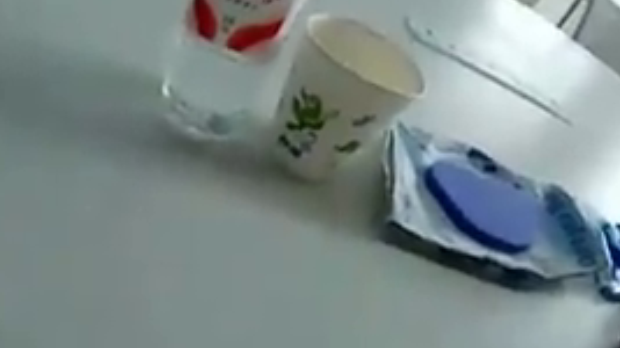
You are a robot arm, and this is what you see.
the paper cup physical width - 61 millimetres
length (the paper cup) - 95 millimetres
